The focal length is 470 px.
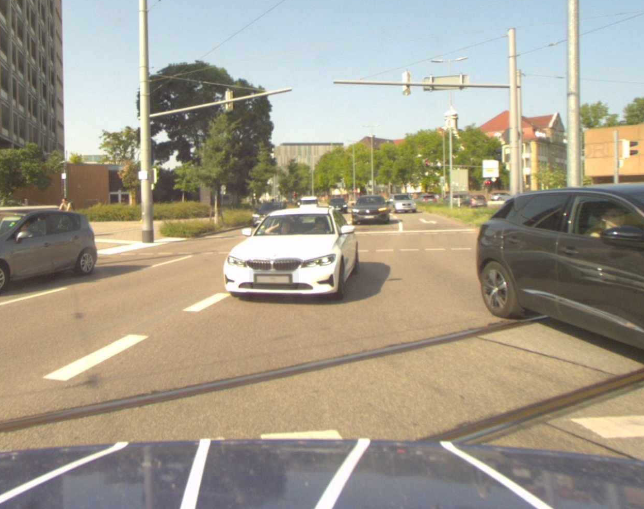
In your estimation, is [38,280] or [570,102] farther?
[570,102]

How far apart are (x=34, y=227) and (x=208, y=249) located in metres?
8.24

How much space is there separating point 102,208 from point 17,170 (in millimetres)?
8087

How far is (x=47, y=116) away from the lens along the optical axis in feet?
186

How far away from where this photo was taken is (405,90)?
18.3 meters

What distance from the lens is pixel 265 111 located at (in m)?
56.5

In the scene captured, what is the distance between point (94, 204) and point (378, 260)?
35.3 m

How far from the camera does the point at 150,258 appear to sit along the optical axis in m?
14.5

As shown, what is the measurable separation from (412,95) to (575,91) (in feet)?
26.7

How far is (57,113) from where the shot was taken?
62.8 meters

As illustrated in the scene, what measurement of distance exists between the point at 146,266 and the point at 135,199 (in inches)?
1284

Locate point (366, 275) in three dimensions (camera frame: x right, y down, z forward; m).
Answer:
(0.85, 0.44, 11.17)

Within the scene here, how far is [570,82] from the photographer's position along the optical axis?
35.6 feet

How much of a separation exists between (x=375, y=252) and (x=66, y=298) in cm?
978

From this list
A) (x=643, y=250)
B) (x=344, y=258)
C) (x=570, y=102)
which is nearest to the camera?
(x=643, y=250)

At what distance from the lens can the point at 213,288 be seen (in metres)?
9.44

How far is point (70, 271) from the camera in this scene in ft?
31.8

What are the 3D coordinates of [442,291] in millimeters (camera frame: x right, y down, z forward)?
(1965, 619, 9170)

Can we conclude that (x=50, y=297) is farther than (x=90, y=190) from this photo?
No

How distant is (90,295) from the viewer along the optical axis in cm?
857

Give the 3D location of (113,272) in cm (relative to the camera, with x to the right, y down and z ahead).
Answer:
(-557, 53, 1177)

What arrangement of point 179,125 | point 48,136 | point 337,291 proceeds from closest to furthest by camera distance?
point 337,291 < point 48,136 < point 179,125

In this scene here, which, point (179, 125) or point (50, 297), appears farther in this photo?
point (179, 125)
